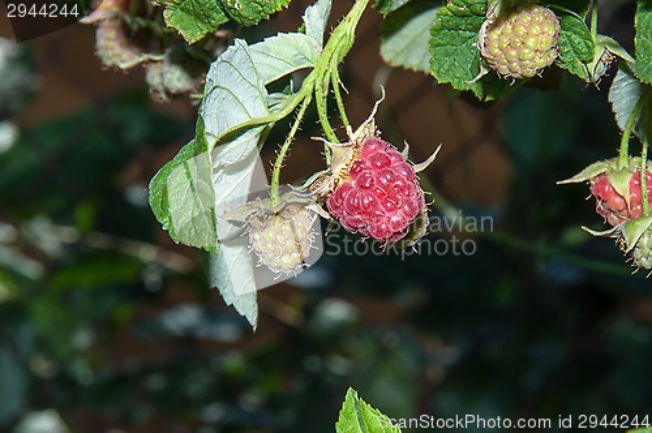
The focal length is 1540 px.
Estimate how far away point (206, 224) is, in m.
0.281
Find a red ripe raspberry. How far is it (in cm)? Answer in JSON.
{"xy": [378, 193], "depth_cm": 29.2}
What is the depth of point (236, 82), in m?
0.284
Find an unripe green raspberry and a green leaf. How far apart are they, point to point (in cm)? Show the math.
Unripe green raspberry: at (279, 230), depth ~ 29.6 cm
Green leaf: at (218, 172), depth ~ 29.6 cm
Offset across the image ~ 1.6 cm
Depth offset = 29.6 - 29.6 = 0.0 cm
Straight-line distance = sqrt(offset across the image**2 + depth offset**2) = sqrt(1.6**2 + 0.0**2) = 1.6 cm
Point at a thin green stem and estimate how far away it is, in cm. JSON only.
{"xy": [286, 150], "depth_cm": 28.8}
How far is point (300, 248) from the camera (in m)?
0.299
